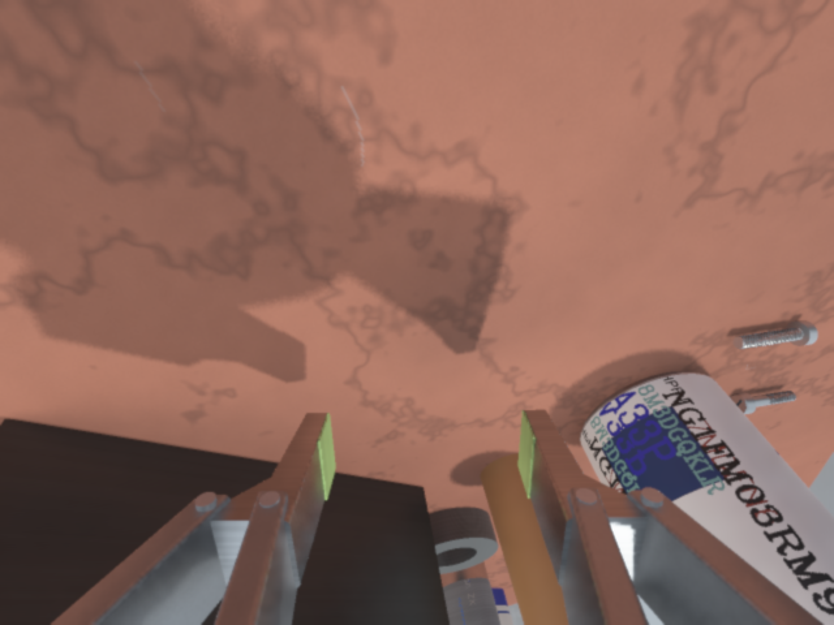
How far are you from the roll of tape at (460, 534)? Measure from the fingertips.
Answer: about 0.154 m
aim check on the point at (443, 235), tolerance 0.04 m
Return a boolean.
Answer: false
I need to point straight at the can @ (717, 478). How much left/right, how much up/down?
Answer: right: 0.114 m, then down: 0.031 m
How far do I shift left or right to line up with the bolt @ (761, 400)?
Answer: right: 0.182 m
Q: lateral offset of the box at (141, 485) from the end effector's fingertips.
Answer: left: 0.108 m
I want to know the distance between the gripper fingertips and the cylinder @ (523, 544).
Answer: about 0.108 m
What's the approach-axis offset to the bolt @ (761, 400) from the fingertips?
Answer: about 0.084 m
